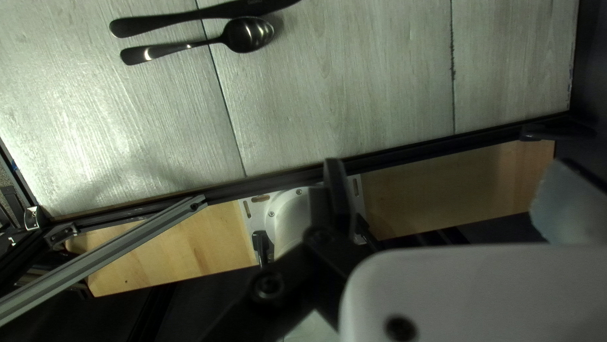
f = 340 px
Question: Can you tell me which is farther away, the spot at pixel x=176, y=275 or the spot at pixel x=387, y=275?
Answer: spot at pixel x=176, y=275

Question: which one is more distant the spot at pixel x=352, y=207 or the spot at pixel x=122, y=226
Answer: spot at pixel x=122, y=226

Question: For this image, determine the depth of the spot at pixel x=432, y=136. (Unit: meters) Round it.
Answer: 0.48

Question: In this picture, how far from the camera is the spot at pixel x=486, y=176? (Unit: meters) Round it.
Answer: 0.51

